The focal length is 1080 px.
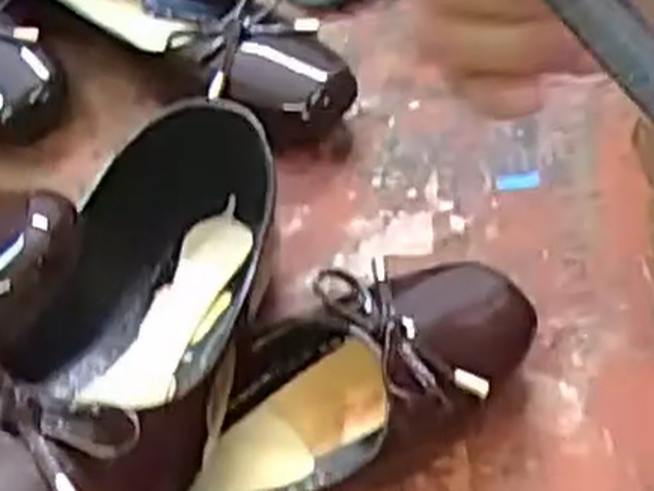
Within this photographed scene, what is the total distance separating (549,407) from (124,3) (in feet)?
1.151

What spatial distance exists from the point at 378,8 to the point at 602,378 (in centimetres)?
26.8

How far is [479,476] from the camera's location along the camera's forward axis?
1.370 feet

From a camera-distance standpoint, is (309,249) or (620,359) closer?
(620,359)

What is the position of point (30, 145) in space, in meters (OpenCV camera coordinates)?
(-0.160, -0.054, 0.574)

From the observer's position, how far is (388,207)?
0.517 meters

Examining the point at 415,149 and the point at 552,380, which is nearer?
the point at 552,380

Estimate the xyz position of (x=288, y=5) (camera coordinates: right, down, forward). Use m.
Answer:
(-0.023, -0.140, 0.628)

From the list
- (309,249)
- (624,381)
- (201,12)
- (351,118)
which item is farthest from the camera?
(201,12)

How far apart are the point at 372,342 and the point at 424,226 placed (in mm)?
113

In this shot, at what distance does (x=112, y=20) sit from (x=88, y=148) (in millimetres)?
95

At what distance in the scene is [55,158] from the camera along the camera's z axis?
569 mm

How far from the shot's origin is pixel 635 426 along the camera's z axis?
1.404 ft

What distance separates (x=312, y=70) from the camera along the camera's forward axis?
0.558 meters

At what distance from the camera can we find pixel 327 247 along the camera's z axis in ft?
1.645

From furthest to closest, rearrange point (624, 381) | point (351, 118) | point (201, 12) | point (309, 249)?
1. point (201, 12)
2. point (351, 118)
3. point (309, 249)
4. point (624, 381)

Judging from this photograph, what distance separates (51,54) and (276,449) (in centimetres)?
26.8

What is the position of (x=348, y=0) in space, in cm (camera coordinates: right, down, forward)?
(1.2, -14.0, 61.9)

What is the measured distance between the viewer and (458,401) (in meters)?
0.400

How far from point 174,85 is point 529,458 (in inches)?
10.31

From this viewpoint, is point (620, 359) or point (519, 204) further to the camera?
point (519, 204)

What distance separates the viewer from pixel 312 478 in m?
0.414

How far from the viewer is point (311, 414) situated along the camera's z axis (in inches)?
17.16
